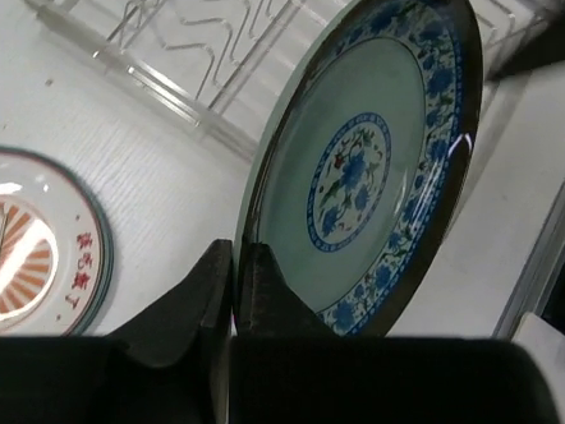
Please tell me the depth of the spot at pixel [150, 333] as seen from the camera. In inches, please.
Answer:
3.2 inches
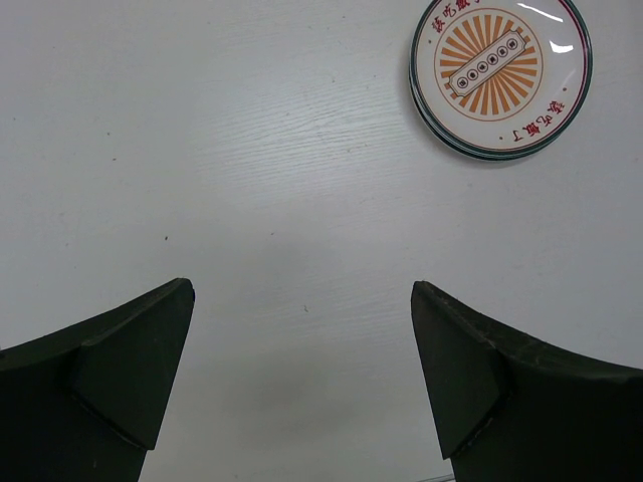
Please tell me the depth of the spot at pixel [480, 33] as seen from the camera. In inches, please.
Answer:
15.4 inches
